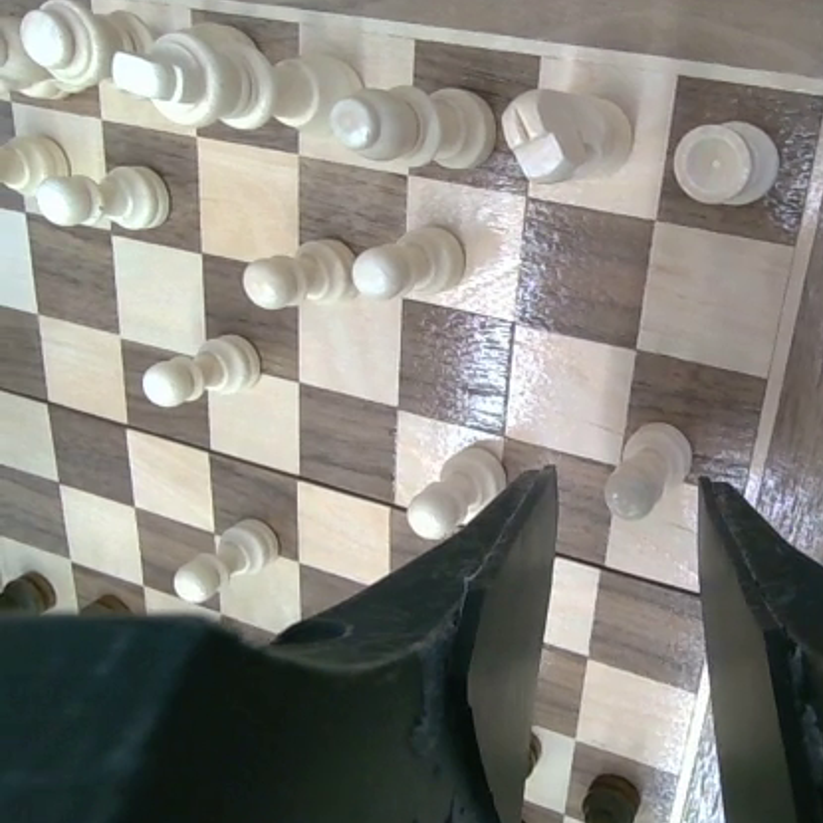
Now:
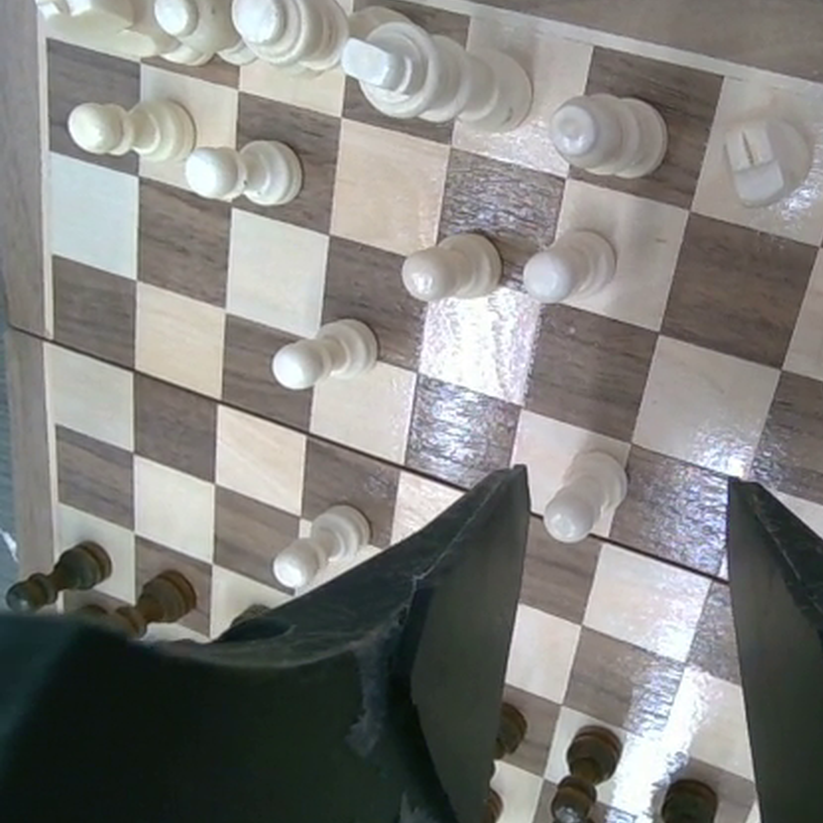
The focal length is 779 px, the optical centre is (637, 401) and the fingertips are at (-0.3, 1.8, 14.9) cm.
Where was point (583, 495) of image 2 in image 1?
[451, 492]
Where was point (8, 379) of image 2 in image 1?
out of view
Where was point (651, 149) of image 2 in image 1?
[472, 137]
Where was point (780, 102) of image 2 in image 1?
[597, 76]
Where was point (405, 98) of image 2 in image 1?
[188, 107]
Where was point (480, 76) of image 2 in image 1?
[294, 80]
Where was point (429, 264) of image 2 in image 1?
[266, 272]
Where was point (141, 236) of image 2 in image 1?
[36, 271]
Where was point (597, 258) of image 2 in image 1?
[438, 252]
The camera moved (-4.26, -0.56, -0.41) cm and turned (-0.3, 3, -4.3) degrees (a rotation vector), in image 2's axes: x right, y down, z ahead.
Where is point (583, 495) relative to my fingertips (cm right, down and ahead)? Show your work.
In image 1: (451, 492)
Lens distortion: small
With the camera's turn undone = (451, 492) rotated by (0.3, -3, 4.3) degrees = (401, 473)
Parallax in x = 401 − 583 = -182 px
Pixels from centre = 401 − 637 = -236 px
Depth = (focal length × move right − pixels from centre × move ahead) ÷ parallax = (779 × (-4.26) − (-236) × (-0.41)) ÷ (-182) = (-3318.54 − 96.76) ÷ (-182) = -3415.3 ÷ (-182) = 18.8 cm
Right of the camera = (x − centre x) × depth ÷ focal length = (583 − 637) × 18.8 ÷ 779 = -1.3 cm
Down from the camera = (y − centre y) × depth ÷ focal length = (495 − 401) × 18.8 ÷ 779 = 2.3 cm
From the fingertips = (right, down, depth) − fingertips = (-1.3, 2.3, 18.8) − (-0.3, 1.8, 14.9) = (-1.0, 0.5, 3.9) cm
Between the fingers? no
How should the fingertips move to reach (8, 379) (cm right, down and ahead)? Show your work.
In image 1: out of view, so can't triangulate
Depth by eye ≈ 24.7 cm
Right of the camera ≈ -20.2 cm
Down from the camera ≈ -0.7 cm
From the fingertips = (right, down, depth) − fingertips = (-20.2, -0.7, 24.7) − (-0.3, 1.8, 14.9) = (-19.9, -2.5, 9.8) cm
Between the fingers? no
